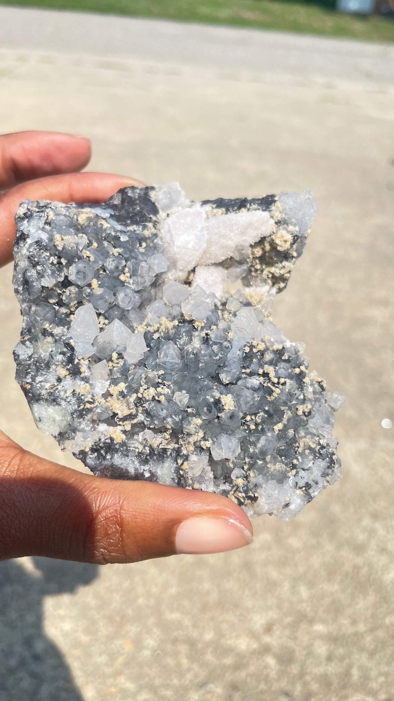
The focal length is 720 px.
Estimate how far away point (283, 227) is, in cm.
20.8
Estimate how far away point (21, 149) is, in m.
0.282
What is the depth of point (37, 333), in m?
0.193
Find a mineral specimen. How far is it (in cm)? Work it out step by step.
Pixel: (174, 343)
Edges: (28, 200), (314, 494)
Span in the image = sqrt((314 - 28)**2 + (494 - 200)**2) = 410 px
True span ~ 11.0 cm
Depth = focal length * true span / span in the image = 720 * 11.0 / 410 = 19.3 cm
